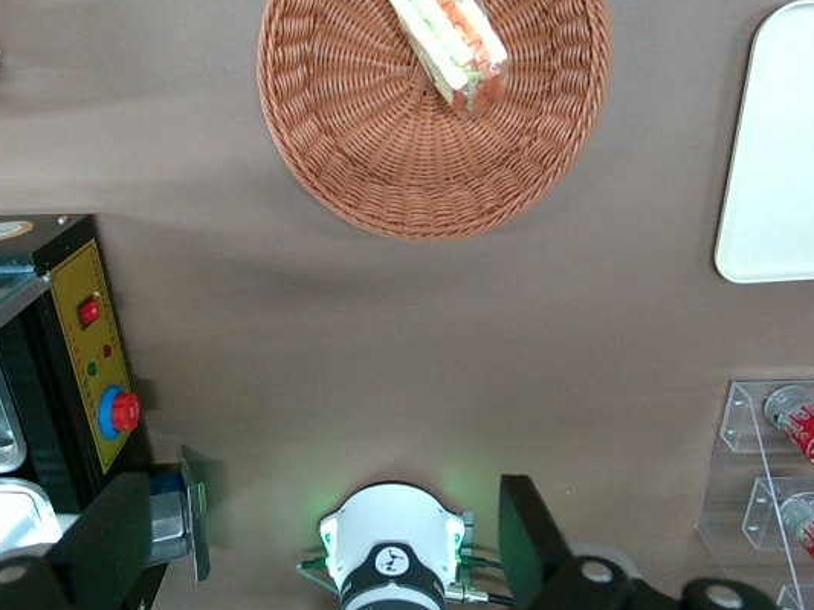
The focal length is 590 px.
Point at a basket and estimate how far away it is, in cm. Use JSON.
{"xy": [341, 149], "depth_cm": 56.4}
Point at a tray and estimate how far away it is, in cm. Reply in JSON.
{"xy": [797, 149], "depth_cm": 56.3}
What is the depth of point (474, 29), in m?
0.425
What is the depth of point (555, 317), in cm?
64.9
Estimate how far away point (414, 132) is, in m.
0.554
